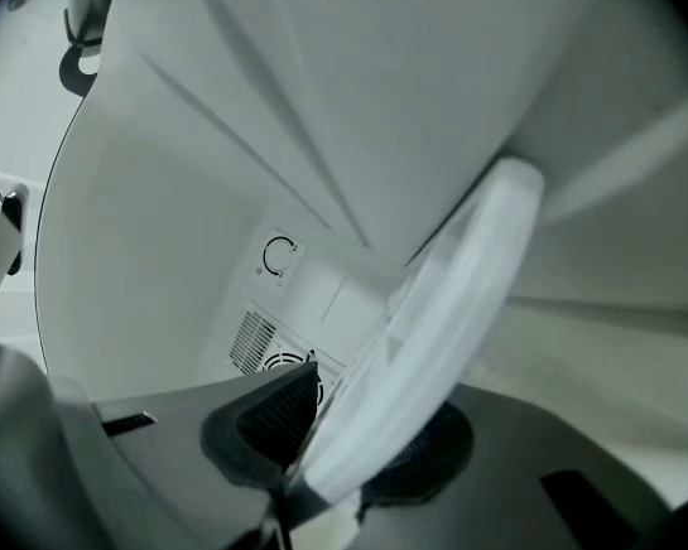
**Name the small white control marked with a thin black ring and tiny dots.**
A round dial

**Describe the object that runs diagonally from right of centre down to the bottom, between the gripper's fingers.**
It is a white plastic piece with a smooth, curved edge.

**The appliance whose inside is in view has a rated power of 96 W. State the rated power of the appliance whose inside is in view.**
The appliance's rated power is 96 W.

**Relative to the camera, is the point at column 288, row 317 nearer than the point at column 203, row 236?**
nope

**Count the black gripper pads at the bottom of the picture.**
Two pads

